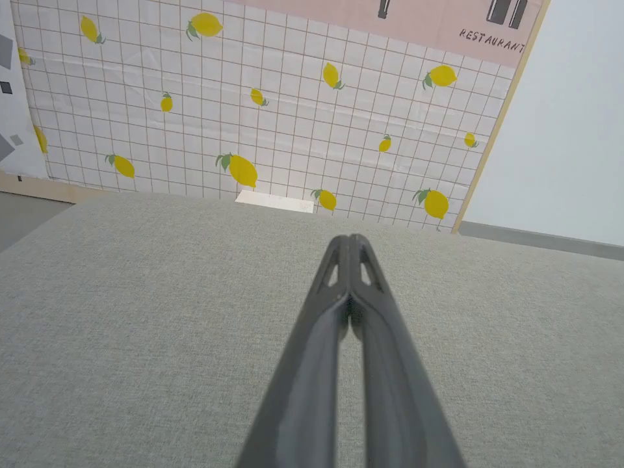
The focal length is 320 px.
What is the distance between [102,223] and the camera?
364 mm

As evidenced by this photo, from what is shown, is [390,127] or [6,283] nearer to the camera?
[6,283]

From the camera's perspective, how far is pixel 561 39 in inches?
31.28

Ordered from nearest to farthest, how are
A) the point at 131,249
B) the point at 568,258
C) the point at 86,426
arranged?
the point at 86,426, the point at 131,249, the point at 568,258

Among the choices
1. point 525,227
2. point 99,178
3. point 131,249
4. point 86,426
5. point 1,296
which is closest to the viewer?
point 86,426

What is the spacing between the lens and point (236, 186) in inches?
35.41

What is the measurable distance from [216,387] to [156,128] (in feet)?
2.598

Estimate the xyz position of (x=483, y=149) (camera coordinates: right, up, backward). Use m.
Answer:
(0.449, 0.221, -0.800)

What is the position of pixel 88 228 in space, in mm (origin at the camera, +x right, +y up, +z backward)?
(-238, 6, -353)

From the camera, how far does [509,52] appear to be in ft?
2.242

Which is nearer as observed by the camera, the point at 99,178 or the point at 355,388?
the point at 355,388

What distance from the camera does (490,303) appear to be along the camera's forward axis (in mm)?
319

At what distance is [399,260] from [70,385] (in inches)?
11.70

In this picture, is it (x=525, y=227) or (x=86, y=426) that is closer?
(x=86, y=426)

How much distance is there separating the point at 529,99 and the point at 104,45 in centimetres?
112.3

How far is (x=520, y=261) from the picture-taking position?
404 mm

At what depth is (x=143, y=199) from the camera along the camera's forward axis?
420 millimetres

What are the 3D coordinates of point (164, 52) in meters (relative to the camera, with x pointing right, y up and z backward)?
(-0.338, 0.416, -0.734)

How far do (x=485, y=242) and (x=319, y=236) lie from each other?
245mm

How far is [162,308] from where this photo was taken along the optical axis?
10.28 inches

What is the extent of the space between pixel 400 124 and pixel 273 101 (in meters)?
0.320

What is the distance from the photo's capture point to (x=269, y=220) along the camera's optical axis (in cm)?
39.9

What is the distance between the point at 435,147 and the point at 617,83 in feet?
2.041
